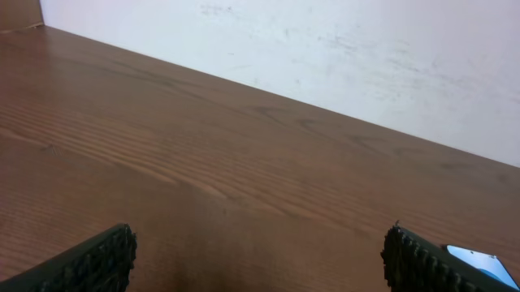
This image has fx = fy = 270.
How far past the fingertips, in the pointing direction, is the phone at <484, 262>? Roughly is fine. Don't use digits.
sixteen centimetres
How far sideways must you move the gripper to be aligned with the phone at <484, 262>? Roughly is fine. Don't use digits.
right: twenty-eight centimetres
